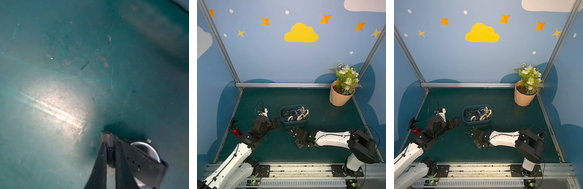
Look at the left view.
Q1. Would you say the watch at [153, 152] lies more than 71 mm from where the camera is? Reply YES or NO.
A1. YES

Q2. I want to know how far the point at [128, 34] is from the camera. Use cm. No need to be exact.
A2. 11 cm

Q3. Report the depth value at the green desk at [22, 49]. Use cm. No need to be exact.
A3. 12 cm

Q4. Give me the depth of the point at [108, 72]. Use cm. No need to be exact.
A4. 11 cm

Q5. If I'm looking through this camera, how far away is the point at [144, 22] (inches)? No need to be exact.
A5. 4 in

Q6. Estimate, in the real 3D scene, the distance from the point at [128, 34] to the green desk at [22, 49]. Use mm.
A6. 111 mm

